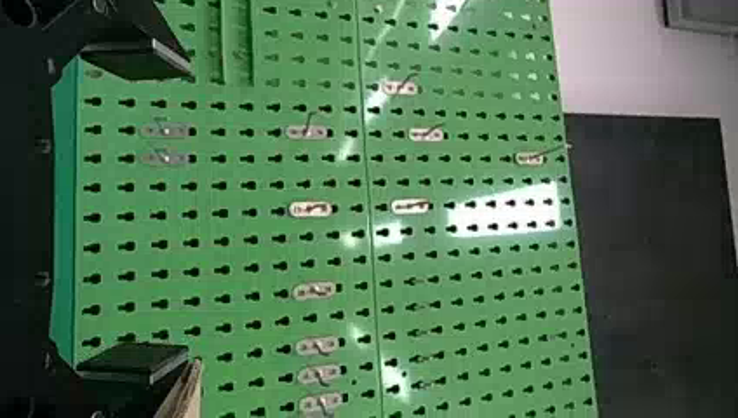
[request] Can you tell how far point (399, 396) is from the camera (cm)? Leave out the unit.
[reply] 82.2
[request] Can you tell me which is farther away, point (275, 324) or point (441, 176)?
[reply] point (441, 176)
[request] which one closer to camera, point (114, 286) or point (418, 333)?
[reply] point (114, 286)
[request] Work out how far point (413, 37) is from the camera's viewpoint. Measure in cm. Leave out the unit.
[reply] 92.0
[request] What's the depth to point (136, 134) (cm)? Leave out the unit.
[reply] 72.2
